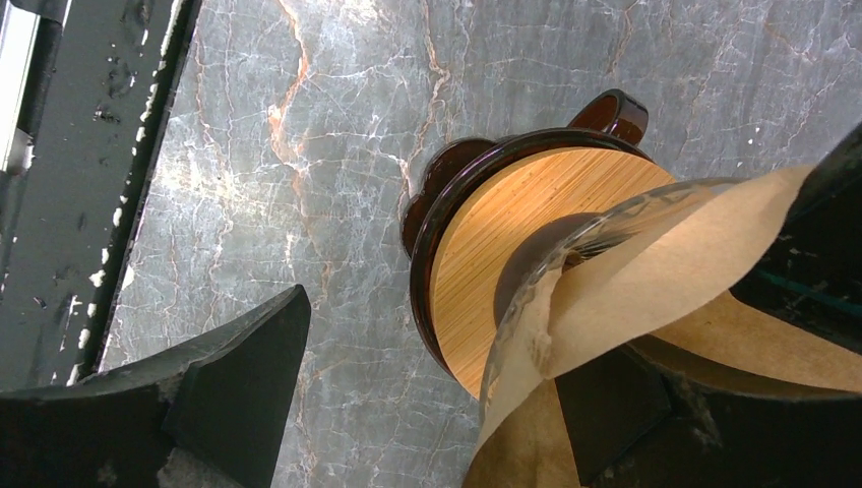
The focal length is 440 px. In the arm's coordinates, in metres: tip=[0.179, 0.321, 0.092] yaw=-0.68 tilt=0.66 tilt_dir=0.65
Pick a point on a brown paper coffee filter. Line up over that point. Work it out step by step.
Brown paper coffee filter: pixel (651, 285)
Where the gripper would land: (424, 294)
Offset right in the image ≈ 0.030 m
Offset up in the image ≈ 0.026 m
Image right, in the arm's axes = (cos(yaw), sin(yaw)) = (cos(-0.68), sin(-0.68)) = (0.778, -0.629)
Image up, in the arm's axes = (-sin(yaw), cos(yaw)) = (0.629, 0.778)
Move = offset right × image right + offset up × image up = 0.030 × (0.778, -0.629) + 0.026 × (0.629, 0.778) = (0.040, 0.001) m
New position = tip + move = (0.179, 0.321) + (0.040, 0.001) = (0.219, 0.322) m
Length of the move = √(0.040² + 0.001²) = 0.040 m
Lined up already (within 0.02 m)? 0.040 ≥ 0.02, so no
